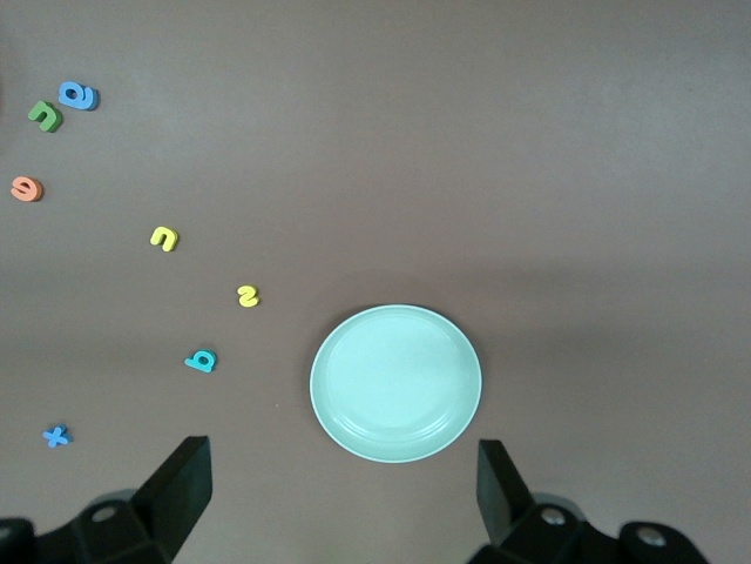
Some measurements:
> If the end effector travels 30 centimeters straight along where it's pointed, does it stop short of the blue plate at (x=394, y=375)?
yes
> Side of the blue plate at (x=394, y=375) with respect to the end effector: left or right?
right
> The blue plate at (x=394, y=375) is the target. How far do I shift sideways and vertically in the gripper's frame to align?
right: 3.4 centimeters, down: 9.3 centimeters
